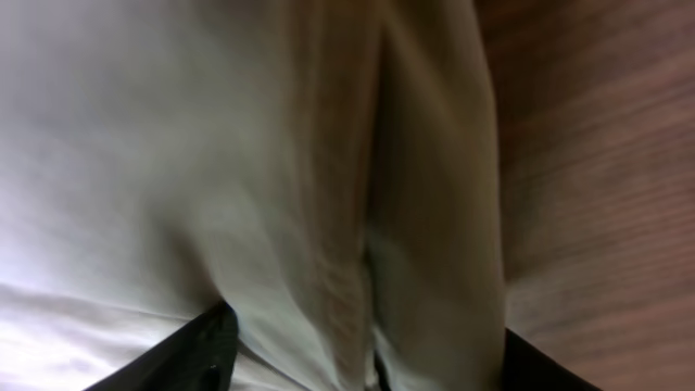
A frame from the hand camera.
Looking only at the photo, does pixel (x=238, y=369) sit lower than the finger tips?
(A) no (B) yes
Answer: (B) yes
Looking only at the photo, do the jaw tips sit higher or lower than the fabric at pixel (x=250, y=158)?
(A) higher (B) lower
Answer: (B) lower
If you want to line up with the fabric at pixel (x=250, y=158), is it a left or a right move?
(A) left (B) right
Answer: (A) left
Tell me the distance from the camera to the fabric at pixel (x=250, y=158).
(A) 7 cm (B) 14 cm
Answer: (A) 7 cm
